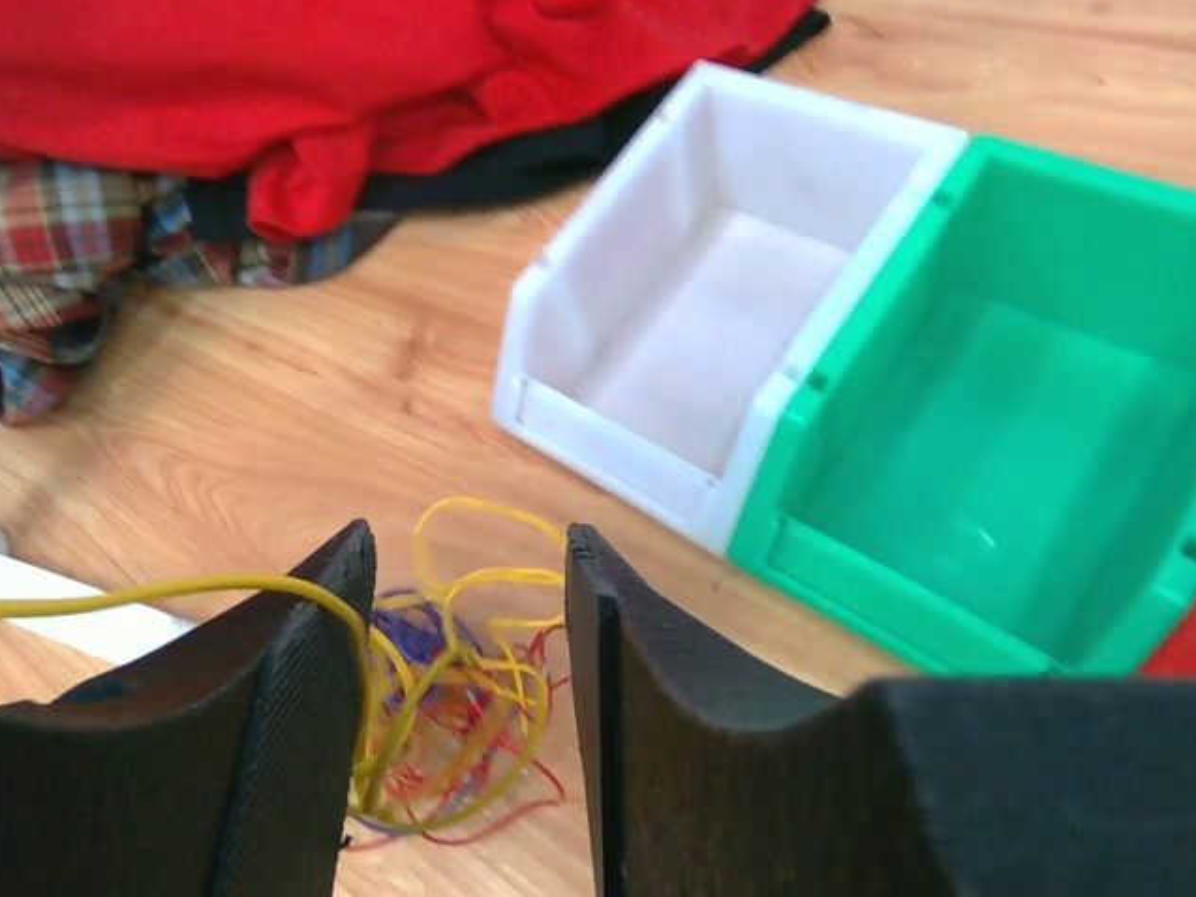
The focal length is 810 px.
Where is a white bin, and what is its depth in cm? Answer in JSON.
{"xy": [686, 295], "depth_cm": 40.0}
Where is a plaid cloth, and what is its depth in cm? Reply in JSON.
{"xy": [29, 244], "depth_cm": 42.8}
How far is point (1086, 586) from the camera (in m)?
0.29
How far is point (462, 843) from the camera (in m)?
0.31
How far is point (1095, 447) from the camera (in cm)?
31.2
